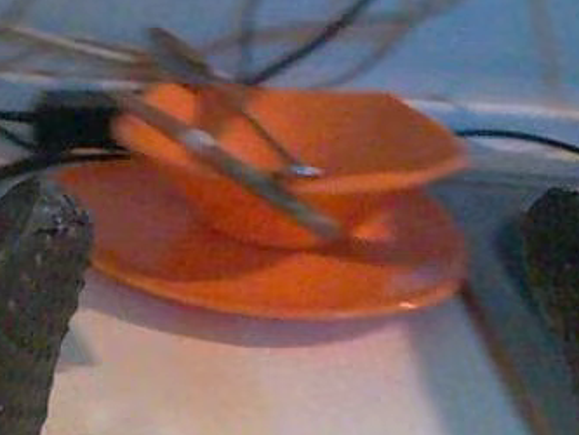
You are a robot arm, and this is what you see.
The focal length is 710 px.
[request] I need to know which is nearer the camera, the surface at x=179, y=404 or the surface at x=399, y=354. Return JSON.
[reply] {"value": "surface at x=179, y=404"}
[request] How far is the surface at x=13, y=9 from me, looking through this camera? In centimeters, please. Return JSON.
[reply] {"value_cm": 51}
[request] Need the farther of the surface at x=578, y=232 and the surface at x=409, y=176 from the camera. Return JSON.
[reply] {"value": "surface at x=409, y=176"}
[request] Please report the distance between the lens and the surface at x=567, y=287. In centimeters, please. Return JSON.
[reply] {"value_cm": 9}
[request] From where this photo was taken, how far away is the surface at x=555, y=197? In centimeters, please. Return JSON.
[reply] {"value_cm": 10}
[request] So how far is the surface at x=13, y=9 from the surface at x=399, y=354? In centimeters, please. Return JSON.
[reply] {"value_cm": 39}
